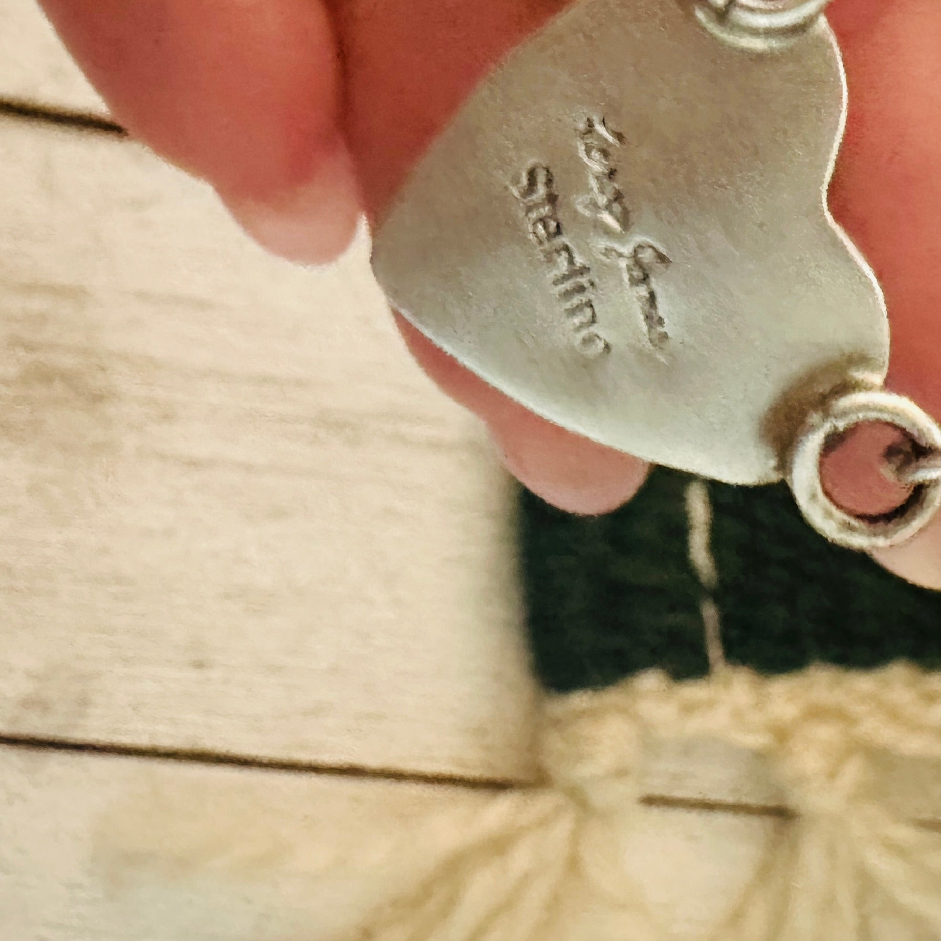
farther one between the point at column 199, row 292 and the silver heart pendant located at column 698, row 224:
point at column 199, row 292
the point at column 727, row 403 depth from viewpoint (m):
0.113
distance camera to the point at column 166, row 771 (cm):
13.6
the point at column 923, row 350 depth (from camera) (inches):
4.5
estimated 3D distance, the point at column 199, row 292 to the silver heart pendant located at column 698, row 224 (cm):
4.1
